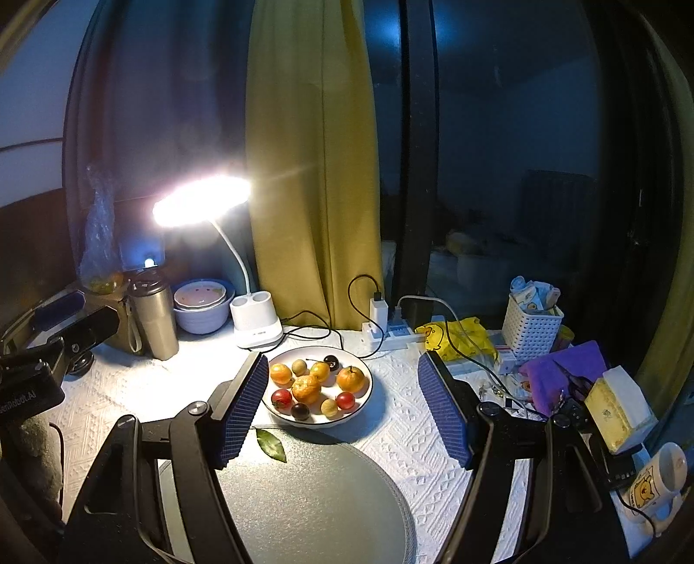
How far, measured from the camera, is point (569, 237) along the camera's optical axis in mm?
540

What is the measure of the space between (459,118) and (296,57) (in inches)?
13.52

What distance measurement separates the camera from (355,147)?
0.40 meters

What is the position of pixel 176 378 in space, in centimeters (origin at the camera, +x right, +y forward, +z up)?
(-30.0, 39.1, -16.9)

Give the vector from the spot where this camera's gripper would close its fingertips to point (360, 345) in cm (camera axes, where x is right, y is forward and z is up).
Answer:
(3.3, 39.8, -8.8)

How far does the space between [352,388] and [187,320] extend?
35.0 cm

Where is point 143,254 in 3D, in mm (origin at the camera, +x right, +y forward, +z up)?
(-461, 488, 67)

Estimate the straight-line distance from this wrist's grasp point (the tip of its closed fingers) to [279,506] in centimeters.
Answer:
24.1

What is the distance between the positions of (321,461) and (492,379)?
0.32 m

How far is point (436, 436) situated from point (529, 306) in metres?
0.29

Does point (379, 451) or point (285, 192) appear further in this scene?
point (285, 192)

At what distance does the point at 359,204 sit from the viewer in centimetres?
44.0

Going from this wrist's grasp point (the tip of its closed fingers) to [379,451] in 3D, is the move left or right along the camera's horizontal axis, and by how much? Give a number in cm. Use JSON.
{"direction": "right", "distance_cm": 4.7}

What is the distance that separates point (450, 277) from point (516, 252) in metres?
0.19

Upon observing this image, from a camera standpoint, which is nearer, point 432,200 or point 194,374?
point 194,374

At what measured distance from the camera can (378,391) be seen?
0.41m

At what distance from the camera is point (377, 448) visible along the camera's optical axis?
0.996 ft

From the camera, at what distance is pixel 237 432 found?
73mm

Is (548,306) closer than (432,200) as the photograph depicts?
Yes

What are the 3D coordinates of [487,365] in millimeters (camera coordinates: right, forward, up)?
(271, 435, -154)

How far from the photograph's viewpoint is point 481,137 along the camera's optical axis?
0.46 m

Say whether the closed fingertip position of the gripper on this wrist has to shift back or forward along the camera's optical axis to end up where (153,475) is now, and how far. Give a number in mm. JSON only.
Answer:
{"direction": "back", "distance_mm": 81}

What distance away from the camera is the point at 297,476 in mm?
259

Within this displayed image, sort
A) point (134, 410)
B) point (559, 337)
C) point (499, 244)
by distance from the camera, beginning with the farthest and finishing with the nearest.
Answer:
point (499, 244) → point (559, 337) → point (134, 410)

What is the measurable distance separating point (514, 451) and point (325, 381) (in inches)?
15.53

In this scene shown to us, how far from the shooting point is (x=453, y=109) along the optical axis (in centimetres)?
43.4

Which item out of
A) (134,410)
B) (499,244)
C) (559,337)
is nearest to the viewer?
(134,410)
